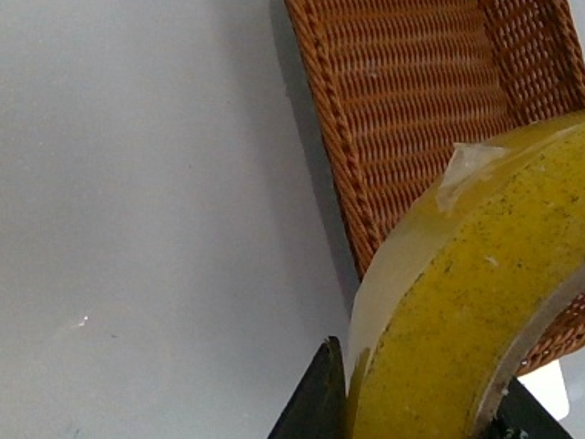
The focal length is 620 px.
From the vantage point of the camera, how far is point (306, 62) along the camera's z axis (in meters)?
0.36

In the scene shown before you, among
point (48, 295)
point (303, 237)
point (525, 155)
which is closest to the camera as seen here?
point (525, 155)

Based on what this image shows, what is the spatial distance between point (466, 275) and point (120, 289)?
0.30 metres

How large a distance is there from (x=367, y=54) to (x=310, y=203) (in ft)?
0.38

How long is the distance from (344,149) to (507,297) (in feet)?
0.92

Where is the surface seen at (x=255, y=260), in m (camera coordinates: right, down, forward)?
(-0.022, 0.025, 0.381)

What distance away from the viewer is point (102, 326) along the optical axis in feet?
1.11

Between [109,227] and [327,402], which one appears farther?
[109,227]

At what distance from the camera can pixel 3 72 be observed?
346mm

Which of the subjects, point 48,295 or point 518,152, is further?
point 48,295

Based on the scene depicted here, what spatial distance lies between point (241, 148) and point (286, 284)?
9.1cm

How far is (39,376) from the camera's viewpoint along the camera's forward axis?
32.1 cm

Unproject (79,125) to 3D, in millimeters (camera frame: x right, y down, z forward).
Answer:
(-120, -53, 358)

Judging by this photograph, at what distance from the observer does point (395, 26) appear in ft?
1.47

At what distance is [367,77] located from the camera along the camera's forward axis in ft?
1.40

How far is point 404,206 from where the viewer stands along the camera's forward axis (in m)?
0.42

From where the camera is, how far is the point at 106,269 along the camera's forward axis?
1.138 ft

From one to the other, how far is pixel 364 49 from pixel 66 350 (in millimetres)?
272

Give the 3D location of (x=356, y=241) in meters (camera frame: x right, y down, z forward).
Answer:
(0.037, 0.013, 0.350)

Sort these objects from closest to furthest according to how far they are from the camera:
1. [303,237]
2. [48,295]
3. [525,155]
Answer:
[525,155], [48,295], [303,237]

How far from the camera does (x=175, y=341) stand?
35.3cm

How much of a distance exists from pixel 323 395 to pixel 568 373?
45.8 centimetres

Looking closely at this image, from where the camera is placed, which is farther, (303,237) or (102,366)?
(303,237)
